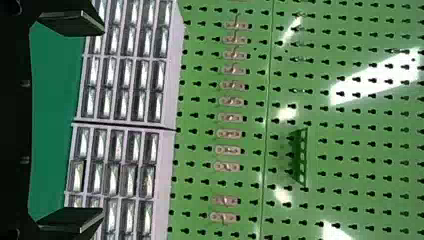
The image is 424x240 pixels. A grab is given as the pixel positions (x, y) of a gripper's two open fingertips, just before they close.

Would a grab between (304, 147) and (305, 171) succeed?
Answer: No

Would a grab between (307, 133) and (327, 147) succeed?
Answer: No

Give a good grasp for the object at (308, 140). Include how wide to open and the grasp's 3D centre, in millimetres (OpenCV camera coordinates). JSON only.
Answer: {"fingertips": [[294, 156], [314, 156]], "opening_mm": 58, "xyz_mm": [258, 97, 607]}

